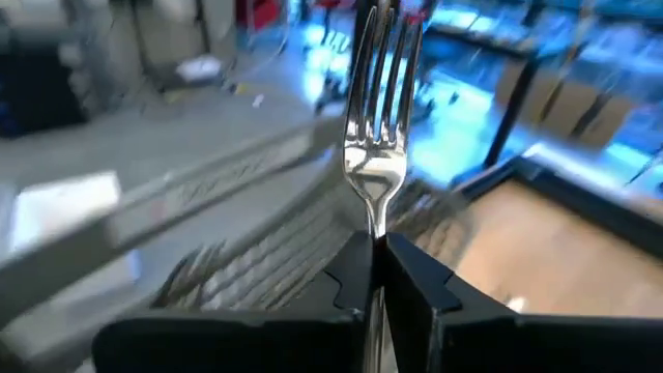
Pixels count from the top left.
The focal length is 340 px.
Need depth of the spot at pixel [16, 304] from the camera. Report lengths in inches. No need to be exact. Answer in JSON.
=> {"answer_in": 4}
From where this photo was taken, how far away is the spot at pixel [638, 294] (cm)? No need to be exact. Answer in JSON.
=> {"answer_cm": 37}
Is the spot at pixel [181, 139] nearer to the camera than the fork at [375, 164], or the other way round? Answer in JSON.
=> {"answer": "fork at [375, 164]"}
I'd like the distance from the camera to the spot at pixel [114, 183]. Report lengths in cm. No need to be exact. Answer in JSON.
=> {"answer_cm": 133}
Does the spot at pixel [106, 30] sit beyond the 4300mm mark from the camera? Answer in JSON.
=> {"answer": false}
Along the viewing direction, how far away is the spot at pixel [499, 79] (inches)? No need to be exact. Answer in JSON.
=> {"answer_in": 111}
